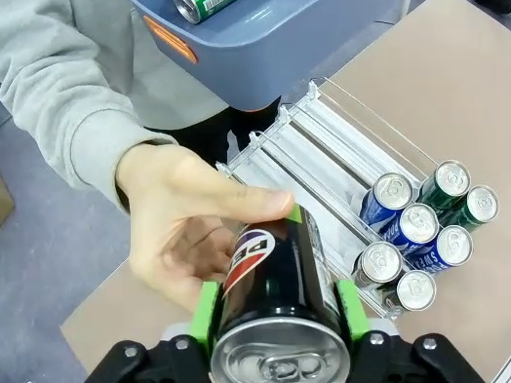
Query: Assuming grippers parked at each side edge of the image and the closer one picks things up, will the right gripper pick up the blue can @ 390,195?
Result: yes
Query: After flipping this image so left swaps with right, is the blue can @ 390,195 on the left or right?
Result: left
